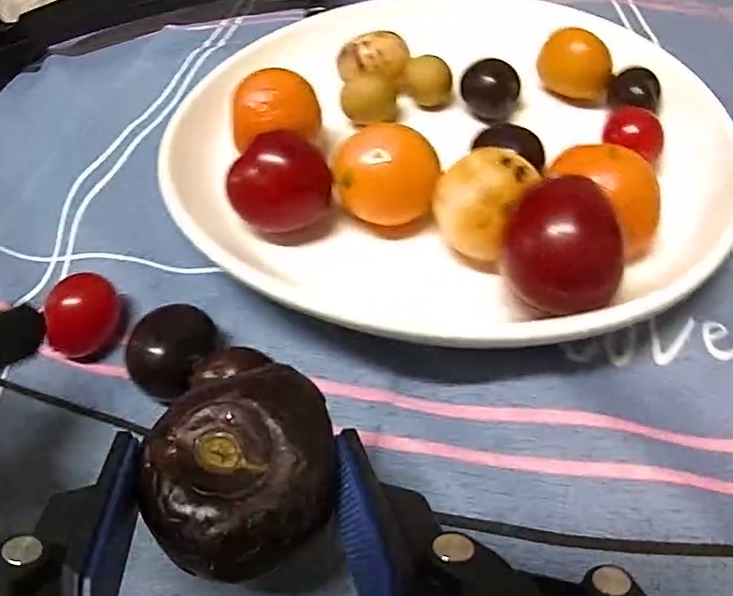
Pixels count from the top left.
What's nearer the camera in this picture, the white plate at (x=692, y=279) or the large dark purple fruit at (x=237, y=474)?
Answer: large dark purple fruit
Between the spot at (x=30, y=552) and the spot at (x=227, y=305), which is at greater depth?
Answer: spot at (x=227, y=305)
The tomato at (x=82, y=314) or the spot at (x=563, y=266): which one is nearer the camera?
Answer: spot at (x=563, y=266)
